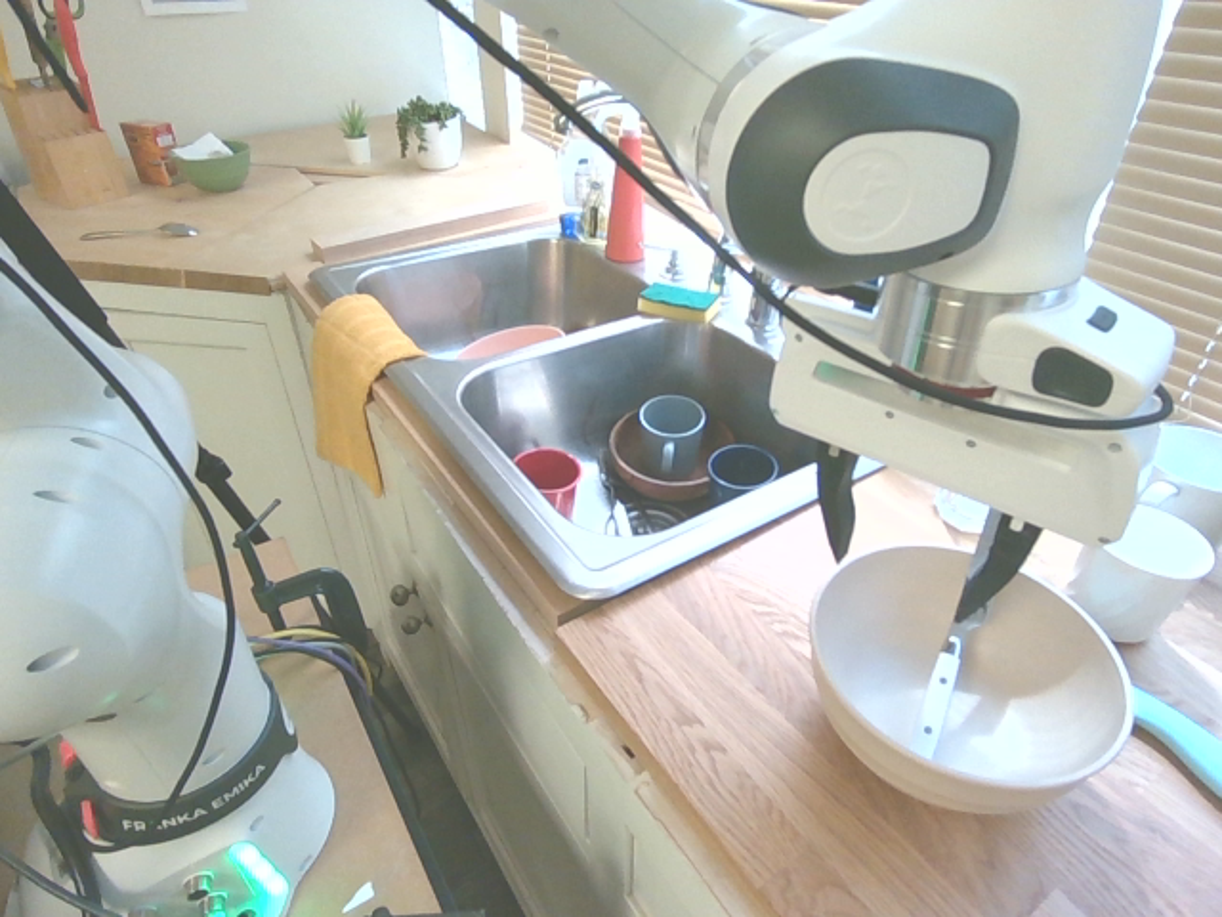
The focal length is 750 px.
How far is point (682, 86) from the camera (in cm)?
35.9
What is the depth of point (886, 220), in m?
0.284
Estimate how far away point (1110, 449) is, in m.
0.340
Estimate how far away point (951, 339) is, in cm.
34.4
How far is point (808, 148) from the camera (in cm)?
26.9
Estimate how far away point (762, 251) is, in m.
0.301
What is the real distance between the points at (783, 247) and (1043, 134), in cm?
10.6
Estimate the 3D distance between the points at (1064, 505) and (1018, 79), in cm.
20.1
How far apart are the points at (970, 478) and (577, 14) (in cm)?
29.9
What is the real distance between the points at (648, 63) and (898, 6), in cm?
12.3
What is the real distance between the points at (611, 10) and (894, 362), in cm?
22.0
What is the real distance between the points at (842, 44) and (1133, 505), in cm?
24.2
